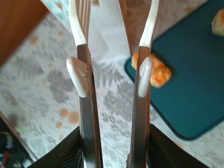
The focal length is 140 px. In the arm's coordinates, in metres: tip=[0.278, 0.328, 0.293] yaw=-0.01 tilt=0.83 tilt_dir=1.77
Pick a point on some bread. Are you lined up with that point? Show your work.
Bread: pixel (159, 74)
Going straight down, the gripper lands at: (138, 132)
Offset right in the picture ~ 0.064 m
Offset up in the picture ~ 0.134 m
Picture right, in the arm's axes = (cos(yaw), sin(yaw)) = (cos(-0.01), sin(-0.01)) = (1.000, -0.010)
Picture up, in the arm's axes = (-sin(yaw), cos(yaw)) = (0.010, 1.000)
Move = offset right * picture right + offset up * picture up = 0.064 * (1.000, -0.010) + 0.134 * (0.010, 1.000) = (0.065, 0.133) m
New position = tip + move = (0.278, 0.328) + (0.065, 0.133) = (0.343, 0.461) m
Distance to move = sqrt(0.065**2 + 0.133**2) = 0.148 m
Lined up (within 0.02 m)? 0.148 >= 0.02, so no
